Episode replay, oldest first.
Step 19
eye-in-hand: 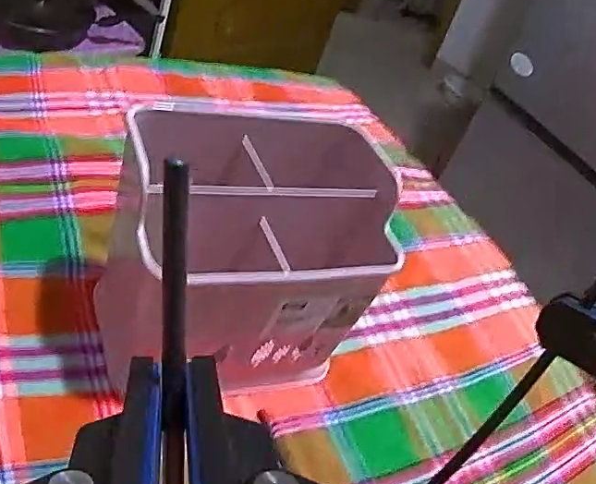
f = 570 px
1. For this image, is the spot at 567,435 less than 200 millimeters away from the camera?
no
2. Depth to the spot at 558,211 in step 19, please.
1233 millimeters
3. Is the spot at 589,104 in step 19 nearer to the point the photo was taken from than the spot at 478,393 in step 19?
no
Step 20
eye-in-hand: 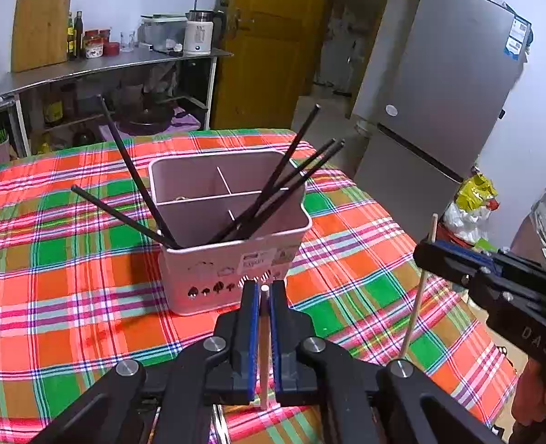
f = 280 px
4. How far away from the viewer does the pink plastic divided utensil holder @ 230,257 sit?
254 millimeters
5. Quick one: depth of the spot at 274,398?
243 millimeters
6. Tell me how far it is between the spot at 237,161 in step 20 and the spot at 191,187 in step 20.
57 millimeters
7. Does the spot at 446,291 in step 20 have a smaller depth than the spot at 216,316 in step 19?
no
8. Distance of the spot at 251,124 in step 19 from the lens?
320 millimeters
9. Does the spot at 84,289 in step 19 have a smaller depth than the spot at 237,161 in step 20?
no
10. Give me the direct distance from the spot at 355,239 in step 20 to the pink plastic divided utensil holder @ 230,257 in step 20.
247 millimeters
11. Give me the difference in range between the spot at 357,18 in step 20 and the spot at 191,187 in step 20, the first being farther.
2625 millimeters
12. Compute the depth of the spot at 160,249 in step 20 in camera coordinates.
345 millimeters
